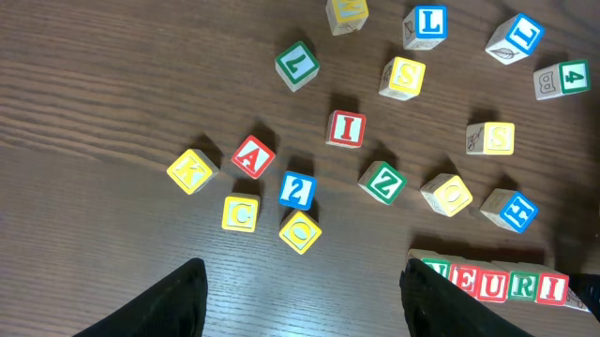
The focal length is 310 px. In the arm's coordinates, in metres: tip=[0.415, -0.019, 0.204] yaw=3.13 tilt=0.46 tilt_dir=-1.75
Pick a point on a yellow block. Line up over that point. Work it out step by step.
Yellow block: at (301, 232)
Going straight down, the gripper lands at: (284, 205)
Error right in the picture ≈ 0.015 m
Error up in the picture ≈ -0.026 m
Picture right, in the arm's axes = (cos(yaw), sin(yaw)) = (cos(3.13), sin(3.13)) = (-1.000, 0.012)
Picture up, in the arm's axes = (-sin(yaw), cos(yaw)) = (-0.012, -1.000)
Move = error right * picture right + error up * picture up = 0.015 * (-1.000, 0.012) + (-0.026) * (-0.012, -1.000) = (-0.015, 0.026) m
Target = tip + move = (0.415, -0.019) + (-0.015, 0.026) = (0.400, 0.007) m
Distance to move = sqrt((-0.015)^2 + 0.026^2) = 0.030 m
Lined up before the move (within 0.02 m)? 0.030 >= 0.02, so no
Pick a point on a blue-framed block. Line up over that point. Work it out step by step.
Blue-framed block: at (294, 202)
Going straight down, the gripper lands at: (284, 205)
Error right in the picture ≈ 0.009 m
Error up in the picture ≈ 0.002 m
Picture right, in the arm's axes = (cos(yaw), sin(yaw)) = (cos(3.13), sin(3.13)) = (-1.000, 0.012)
Picture up, in the arm's axes = (-sin(yaw), cos(yaw)) = (-0.012, -1.000)
Move = error right * picture right + error up * picture up = 0.009 * (-1.000, 0.012) + 0.002 * (-0.012, -1.000) = (-0.009, -0.002) m
Target = tip + move = (0.415, -0.019) + (-0.009, -0.002) = (0.406, -0.021) m
Distance to move = sqrt((-0.009)^2 + (-0.002)^2) = 0.009 m
Lined up before the move (within 0.02 m)? 0.009 < 0.02, so yes
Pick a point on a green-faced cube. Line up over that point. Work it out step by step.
Green-faced cube: at (296, 64)
Going straight down, the gripper lands at: (284, 205)
Error right in the picture ≈ 0.010 m
Error up in the picture ≈ 0.126 m
Picture right, in the arm's axes = (cos(yaw), sin(yaw)) = (cos(3.13), sin(3.13)) = (-1.000, 0.012)
Picture up, in the arm's axes = (-sin(yaw), cos(yaw)) = (-0.012, -1.000)
Move = error right * picture right + error up * picture up = 0.010 * (-1.000, 0.012) + 0.126 * (-0.012, -1.000) = (-0.012, -0.126) m
Target = tip + move = (0.415, -0.019) + (-0.012, -0.126) = (0.403, -0.145) m
Distance to move = sqrt((-0.012)^2 + (-0.126)^2) = 0.127 m
Lined up before the move (within 0.02 m)? 0.127 >= 0.02, so no
